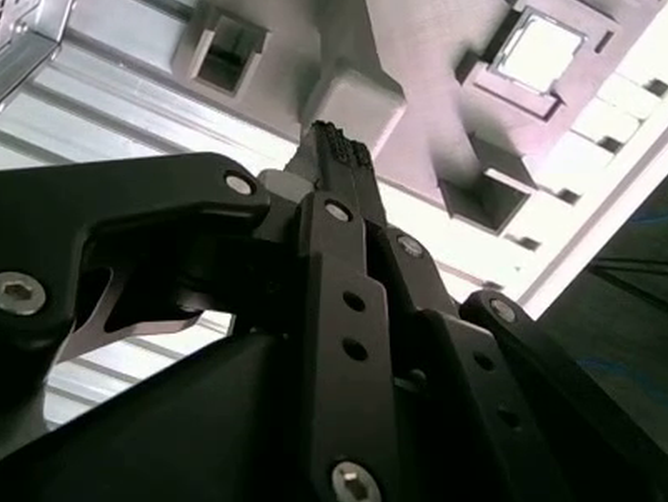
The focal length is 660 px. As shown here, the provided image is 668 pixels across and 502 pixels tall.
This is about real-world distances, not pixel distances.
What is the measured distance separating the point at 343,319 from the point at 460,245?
1.173 feet

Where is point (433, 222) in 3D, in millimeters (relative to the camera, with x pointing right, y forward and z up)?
(63, 429, 19)

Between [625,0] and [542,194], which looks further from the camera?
[542,194]

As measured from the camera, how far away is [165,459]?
6.7cm

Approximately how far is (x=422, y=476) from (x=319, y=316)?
0.077 feet

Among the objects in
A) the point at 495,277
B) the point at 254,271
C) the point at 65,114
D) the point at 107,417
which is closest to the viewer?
the point at 107,417

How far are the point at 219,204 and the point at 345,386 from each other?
4.5 centimetres

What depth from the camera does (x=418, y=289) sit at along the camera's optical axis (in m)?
0.119

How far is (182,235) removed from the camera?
0.110 m

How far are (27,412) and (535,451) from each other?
6.1cm

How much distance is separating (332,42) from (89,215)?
0.720ft

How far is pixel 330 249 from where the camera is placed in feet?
0.369

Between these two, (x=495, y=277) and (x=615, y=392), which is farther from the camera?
(x=615, y=392)

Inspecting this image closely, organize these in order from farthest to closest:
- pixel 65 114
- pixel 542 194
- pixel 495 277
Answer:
pixel 495 277 → pixel 542 194 → pixel 65 114

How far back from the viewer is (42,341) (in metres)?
0.070

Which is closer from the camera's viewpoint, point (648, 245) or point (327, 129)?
point (327, 129)

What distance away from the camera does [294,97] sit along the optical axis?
0.368 m

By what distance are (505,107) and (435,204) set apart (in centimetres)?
7.7

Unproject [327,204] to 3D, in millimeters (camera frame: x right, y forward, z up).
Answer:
(-1, 131, 9)

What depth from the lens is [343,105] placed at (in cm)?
22.3

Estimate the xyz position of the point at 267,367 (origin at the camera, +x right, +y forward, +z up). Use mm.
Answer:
(-9, 86, -15)

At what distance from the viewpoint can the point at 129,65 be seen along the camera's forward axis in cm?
35.9

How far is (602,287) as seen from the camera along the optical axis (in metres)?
1.530
